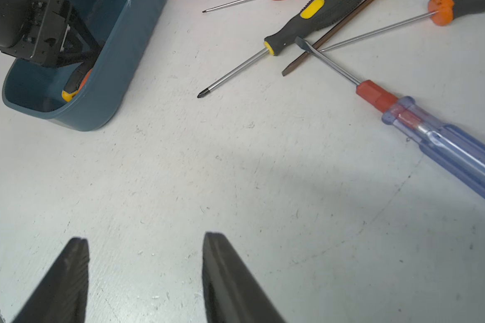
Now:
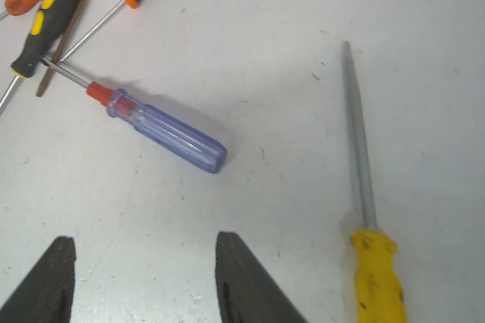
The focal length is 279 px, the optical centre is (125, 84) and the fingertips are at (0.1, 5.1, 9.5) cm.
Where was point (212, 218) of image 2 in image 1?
out of view
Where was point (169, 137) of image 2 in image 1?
out of view
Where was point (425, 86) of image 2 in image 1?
out of view
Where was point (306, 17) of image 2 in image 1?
out of view
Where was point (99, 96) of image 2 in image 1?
[375, 97]
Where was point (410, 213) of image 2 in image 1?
out of view
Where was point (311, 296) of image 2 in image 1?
out of view
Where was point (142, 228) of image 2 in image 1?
[394, 250]
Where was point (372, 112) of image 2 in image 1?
out of view
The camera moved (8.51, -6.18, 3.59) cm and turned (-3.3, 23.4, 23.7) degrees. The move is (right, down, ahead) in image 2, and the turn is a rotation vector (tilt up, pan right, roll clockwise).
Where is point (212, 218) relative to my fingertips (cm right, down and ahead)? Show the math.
Match in image 1: out of view, so can't triangulate
Estimated depth ≈ 16.0 cm
Right of the camera ≈ 4.9 cm
Down from the camera ≈ 7.2 cm
Offset = (right, down, depth) − fingertips = (4.9, 7.2, 16.0) − (0.1, 5.1, 9.5) = (4.8, 2.1, 6.5) cm
Would closing now pinch that exact spot? no
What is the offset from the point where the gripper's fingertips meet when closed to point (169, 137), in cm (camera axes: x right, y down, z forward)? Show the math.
Match in image 1: out of view, so can't triangulate
Estimated depth ≈ 16.7 cm
Right of the camera ≈ 2.6 cm
Down from the camera ≈ 2.9 cm
Offset = (right, down, depth) − fingertips = (2.6, 2.9, 16.7) − (0.1, 5.1, 9.5) = (2.5, -2.2, 7.2) cm
Would closing now pinch that exact spot? no
